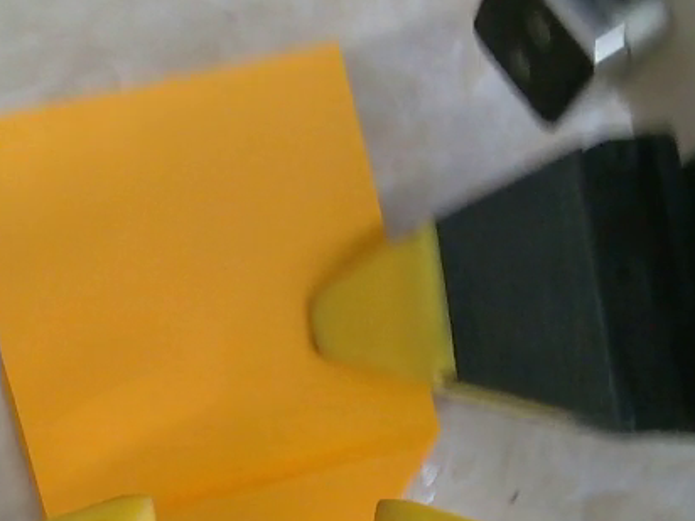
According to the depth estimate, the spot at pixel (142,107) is 16 centimeters from the camera.
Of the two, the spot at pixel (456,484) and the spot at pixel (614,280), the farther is the spot at pixel (456,484).
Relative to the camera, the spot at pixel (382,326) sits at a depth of 15 centimeters.
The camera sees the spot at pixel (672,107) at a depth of 18 centimeters.
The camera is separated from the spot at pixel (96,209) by 15 centimeters.
